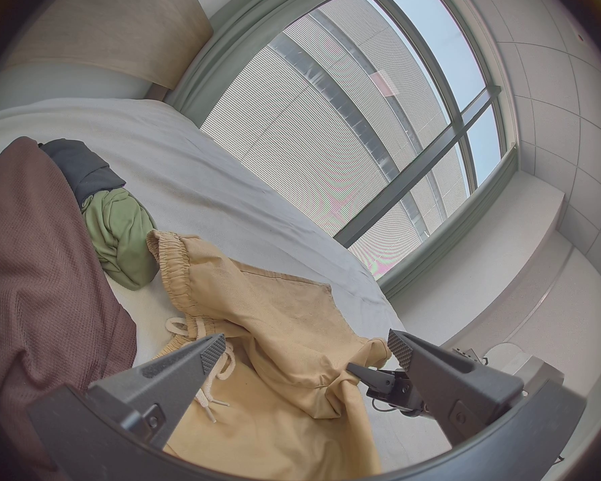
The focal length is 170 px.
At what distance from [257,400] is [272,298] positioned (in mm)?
181

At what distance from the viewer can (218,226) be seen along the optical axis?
35.1 centimetres

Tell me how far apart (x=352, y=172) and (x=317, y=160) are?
29.1 centimetres

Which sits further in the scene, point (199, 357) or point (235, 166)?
point (235, 166)

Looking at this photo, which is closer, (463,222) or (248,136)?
(248,136)

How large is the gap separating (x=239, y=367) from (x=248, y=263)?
8.10 inches

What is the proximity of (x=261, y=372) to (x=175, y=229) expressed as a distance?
250 millimetres

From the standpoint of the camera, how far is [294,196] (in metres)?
1.280

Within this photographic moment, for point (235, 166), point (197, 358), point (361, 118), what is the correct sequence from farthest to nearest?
point (361, 118) > point (235, 166) > point (197, 358)

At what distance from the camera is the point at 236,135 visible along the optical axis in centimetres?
96.4

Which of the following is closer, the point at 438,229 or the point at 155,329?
the point at 155,329

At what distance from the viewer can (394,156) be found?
125.8 centimetres

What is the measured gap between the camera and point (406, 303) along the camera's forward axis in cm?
180.4

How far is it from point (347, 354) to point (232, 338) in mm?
274

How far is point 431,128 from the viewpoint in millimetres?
1162

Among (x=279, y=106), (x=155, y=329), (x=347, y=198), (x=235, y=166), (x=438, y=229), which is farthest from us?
(x=438, y=229)

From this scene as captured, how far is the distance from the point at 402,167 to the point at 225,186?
4.760ft

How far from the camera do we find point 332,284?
594 mm

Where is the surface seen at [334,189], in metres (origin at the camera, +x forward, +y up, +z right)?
(1.322, 0.394, 0.259)

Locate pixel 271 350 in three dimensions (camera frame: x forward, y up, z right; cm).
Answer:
(15.8, -11.2, -3.0)

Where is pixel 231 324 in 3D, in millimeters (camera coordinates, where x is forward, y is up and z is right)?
(165, -88, -73)

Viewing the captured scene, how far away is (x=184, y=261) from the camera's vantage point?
0.501 ft

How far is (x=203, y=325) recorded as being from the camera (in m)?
0.155
